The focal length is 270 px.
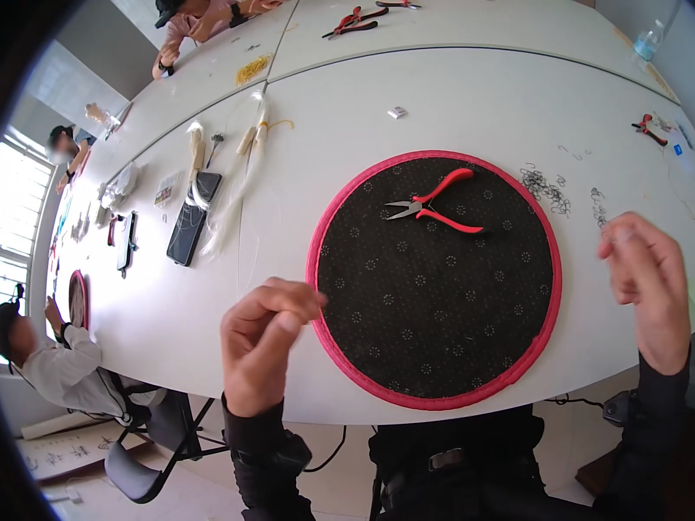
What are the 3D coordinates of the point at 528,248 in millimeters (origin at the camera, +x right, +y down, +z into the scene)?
(201, -16, 250)

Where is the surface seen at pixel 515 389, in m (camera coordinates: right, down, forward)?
(0.179, 0.141, 0.222)

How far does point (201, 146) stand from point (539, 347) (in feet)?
2.125

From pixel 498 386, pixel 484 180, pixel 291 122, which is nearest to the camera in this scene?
pixel 498 386

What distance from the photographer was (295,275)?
33.5cm

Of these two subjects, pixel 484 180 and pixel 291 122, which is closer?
pixel 484 180

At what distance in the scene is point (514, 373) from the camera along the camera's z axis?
0.224 metres

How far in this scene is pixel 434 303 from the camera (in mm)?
267

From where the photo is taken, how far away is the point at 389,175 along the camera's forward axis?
311 millimetres

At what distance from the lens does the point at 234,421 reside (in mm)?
198

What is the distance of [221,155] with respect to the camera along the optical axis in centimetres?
42.9

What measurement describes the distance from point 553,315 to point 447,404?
0.156m

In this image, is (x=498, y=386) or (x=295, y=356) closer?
(x=498, y=386)

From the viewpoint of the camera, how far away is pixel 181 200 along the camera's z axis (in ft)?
1.449

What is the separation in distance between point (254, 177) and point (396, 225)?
0.782ft

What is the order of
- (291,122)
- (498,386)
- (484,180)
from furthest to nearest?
1. (291,122)
2. (484,180)
3. (498,386)

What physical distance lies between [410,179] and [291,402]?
12.26 inches

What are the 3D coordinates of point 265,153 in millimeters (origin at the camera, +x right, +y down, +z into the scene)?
(-137, -171, 393)

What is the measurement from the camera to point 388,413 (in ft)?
0.836

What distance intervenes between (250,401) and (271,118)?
0.436 m

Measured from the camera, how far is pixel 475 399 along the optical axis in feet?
0.757

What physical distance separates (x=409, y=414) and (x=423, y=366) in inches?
2.28
